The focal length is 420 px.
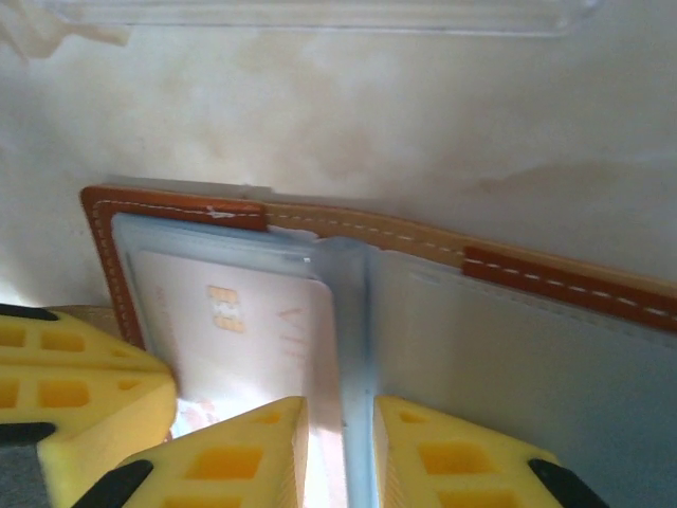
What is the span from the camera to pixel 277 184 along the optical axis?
88 millimetres

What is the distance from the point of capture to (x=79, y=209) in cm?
11.9

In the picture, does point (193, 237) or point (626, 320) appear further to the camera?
point (193, 237)

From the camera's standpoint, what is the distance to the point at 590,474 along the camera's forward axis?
77 mm

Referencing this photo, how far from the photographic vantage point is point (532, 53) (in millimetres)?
61

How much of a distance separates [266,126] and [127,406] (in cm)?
7.0

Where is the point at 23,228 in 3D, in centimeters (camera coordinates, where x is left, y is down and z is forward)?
(10.3, -1.0, 13.5)

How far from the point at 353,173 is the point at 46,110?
8.7cm

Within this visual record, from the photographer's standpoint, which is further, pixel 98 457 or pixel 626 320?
pixel 98 457

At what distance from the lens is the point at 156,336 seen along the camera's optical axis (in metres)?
0.115

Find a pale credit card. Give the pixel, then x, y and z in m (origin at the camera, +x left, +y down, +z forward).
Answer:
[254, 329], at (0.019, 0.016, 0.093)

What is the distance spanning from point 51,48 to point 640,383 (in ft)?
0.461

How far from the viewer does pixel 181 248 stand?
3.86 inches

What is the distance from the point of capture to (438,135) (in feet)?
0.234

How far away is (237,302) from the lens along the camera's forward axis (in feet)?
0.303

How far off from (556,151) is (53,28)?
0.111 metres

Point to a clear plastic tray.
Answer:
(318, 13)

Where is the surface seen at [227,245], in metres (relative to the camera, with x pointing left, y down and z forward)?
(0.024, -0.003, 0.092)

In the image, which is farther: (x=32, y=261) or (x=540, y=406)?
(x=32, y=261)
